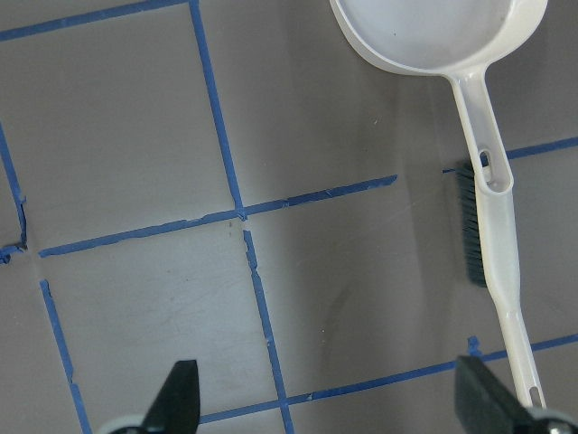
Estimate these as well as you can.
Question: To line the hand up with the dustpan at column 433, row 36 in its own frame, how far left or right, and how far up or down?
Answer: right 14.2 centimeters / up 22.3 centimeters

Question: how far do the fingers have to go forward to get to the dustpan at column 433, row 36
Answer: 33.3 centimeters

